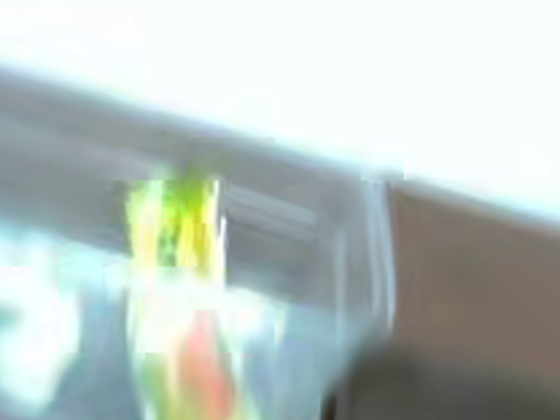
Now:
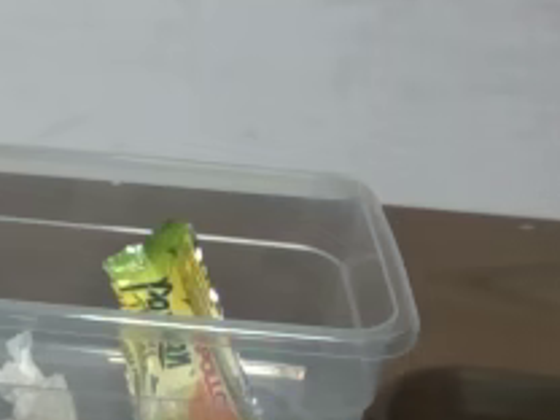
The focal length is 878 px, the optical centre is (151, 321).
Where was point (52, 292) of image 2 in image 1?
[67, 211]
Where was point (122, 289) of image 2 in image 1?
[137, 223]
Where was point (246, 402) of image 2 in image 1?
[231, 353]
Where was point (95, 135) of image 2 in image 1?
[128, 60]
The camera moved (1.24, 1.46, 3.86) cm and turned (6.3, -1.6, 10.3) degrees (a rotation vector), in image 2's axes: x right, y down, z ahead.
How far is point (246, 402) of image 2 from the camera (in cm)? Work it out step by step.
Match in image 1: (231, 353)
Lens distortion: small
With the camera's turn undone = (231, 353) rotated by (-6.3, 1.6, -10.3) degrees = (270, 433)
Disparity in y = 433 − 402 = 31 px
Pixels from centre = 433 − 321 = 112 px
Depth = (focal length × move down − pixels from centre × move ahead) / disparity = (878 × 1.46 − 112 × 3.86) / 31 = (1281.88 − 432.32) / 31 = 849.56 / 31 = 27.4 cm
